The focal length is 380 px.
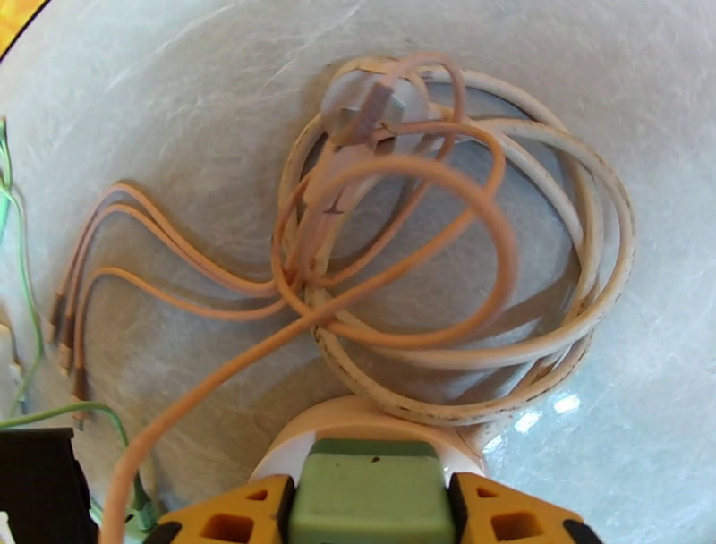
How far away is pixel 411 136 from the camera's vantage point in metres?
0.130

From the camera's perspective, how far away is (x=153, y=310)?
0.152 m

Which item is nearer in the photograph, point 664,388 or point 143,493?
point 664,388

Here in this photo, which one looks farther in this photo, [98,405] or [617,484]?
[98,405]

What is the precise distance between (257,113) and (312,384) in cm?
11.5

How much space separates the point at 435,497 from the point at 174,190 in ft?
0.508

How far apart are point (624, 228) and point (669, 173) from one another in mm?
49

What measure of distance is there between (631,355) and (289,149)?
0.171m

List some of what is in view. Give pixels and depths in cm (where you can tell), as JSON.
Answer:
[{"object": "coiled cable", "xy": [537, 295]}, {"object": "green plug", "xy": [370, 480], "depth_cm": 8.7}]

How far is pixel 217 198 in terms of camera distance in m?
0.145

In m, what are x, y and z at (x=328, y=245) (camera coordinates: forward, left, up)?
(0.139, 0.015, 0.017)

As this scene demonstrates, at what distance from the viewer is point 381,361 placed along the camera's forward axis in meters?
0.144

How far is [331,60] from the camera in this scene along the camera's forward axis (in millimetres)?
136

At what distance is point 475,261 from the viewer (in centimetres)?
13.8

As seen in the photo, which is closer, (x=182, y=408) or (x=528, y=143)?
(x=528, y=143)

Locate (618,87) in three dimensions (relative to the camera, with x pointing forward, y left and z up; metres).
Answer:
(0.124, -0.116, 0.096)

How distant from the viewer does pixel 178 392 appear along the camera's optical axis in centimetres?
15.4

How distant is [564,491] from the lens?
0.463 feet
